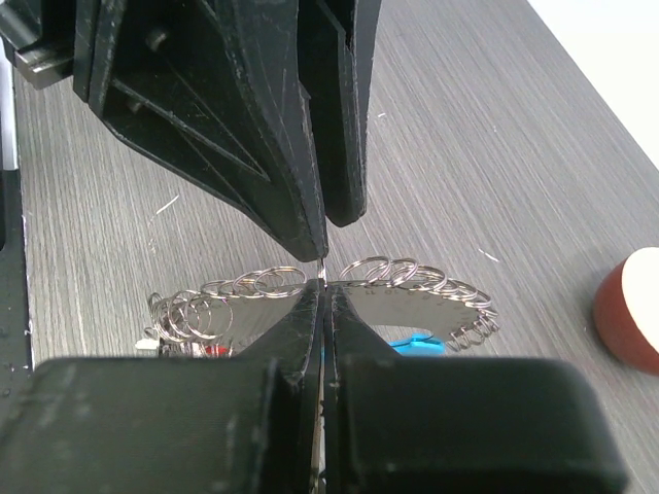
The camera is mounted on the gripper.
Check: the spot at pixel (x=372, y=126) nearer than 87 centimetres to camera? Return JSON. -> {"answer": true}
Check: the spot at pixel (x=473, y=84) nearer than 27 centimetres to camera? Return JSON. -> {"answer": false}
Check: the spot at pixel (x=72, y=37) nearer than 6 centimetres to camera? Return JSON. -> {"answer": false}
Check: the spot at pixel (x=1, y=350) nearer than 10 centimetres to camera? Return JSON. -> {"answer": false}
Check: the spot at pixel (x=57, y=282) nearer than 17 centimetres to camera? Return JSON. -> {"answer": false}
Check: the spot at pixel (x=89, y=401) nearer than 2 centimetres to camera? Return JSON. -> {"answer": false}
